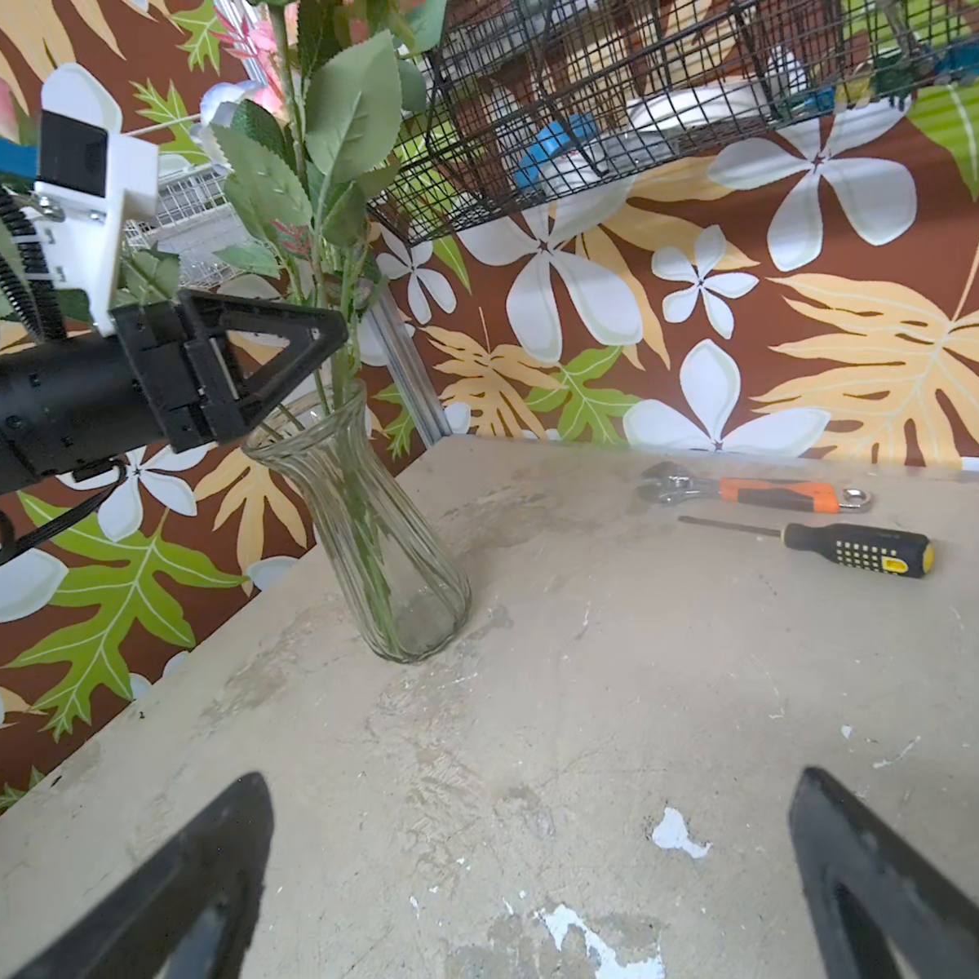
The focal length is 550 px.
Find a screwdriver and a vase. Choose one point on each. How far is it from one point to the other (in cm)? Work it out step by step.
Screwdriver: at (875, 548), depth ≈ 36.9 cm
Vase: at (402, 579), depth ≈ 45.0 cm
Difference in the image plane ≈ 33.8 cm
Depth difference = 45.0 − 36.9 = 8.1 cm
Straight-line distance = √(difference in the image plane² + depth difference²) = √(33.8² + 8.1²) = 34.8 cm
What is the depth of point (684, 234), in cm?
49.1
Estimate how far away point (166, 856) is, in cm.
7.3
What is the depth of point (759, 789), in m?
0.303
